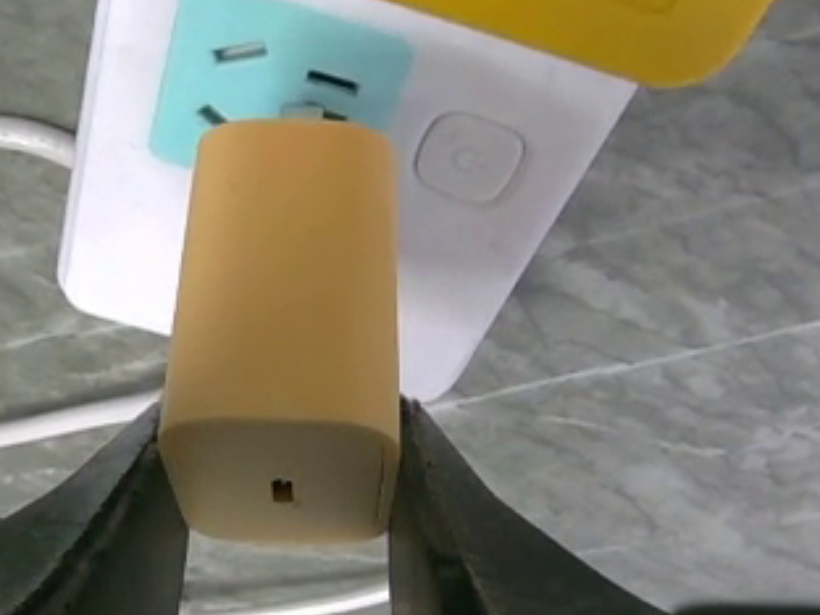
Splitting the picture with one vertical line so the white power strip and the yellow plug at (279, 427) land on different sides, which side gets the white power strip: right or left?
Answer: right
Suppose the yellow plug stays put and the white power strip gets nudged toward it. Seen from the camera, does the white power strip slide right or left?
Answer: left
